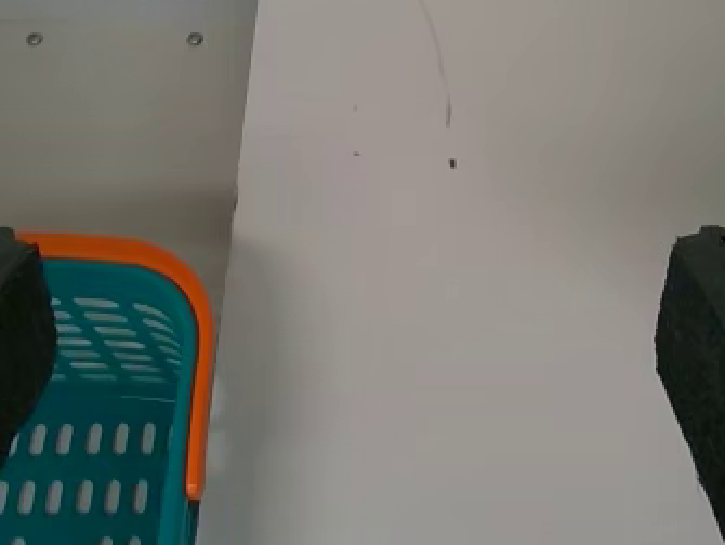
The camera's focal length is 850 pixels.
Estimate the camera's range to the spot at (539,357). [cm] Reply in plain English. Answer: The camera is separated from the spot at (539,357) by 46.1cm.
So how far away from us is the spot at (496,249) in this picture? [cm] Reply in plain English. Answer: The range from the camera to the spot at (496,249) is 48.5cm.
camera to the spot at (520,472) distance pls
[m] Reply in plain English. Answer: From the viewpoint of this photo, the spot at (520,472) is 0.441m away.
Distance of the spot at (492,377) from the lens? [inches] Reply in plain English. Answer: The depth of the spot at (492,377) is 18.1in.
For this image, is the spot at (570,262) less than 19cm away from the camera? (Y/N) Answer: N
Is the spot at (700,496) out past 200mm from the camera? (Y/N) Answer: Y
